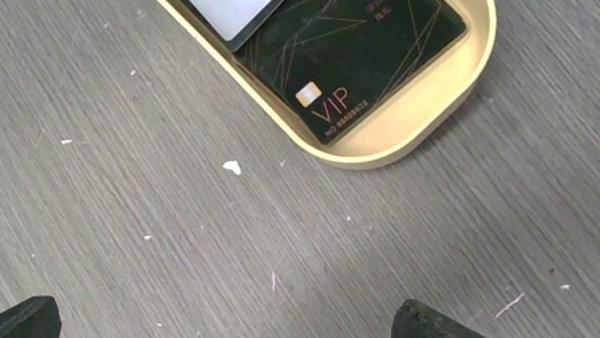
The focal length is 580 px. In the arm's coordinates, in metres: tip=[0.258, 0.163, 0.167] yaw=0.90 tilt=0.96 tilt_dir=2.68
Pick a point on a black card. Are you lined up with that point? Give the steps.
Black card: pixel (386, 26)
Where the gripper would land, going straight down: (312, 293)
Gap right in the picture ~ 0.040 m
Gap up in the picture ~ 0.128 m
Picture right, in the arm's axes = (cos(yaw), sin(yaw)) = (cos(0.90), sin(0.90)) = (0.622, 0.783)
Picture up, in the arm's axes = (-sin(yaw), cos(yaw)) = (-0.783, 0.622)
Move = gap right * picture right + gap up * picture up = 0.040 * (0.622, 0.783) + 0.128 * (-0.783, 0.622) = (-0.075, 0.111) m
New position = tip + move = (0.258, 0.163) + (-0.075, 0.111) = (0.183, 0.274) m
Distance to move = sqrt((-0.075)**2 + 0.111**2) = 0.134 m
Lined up (within 0.02 m)? 0.134 >= 0.02, so no
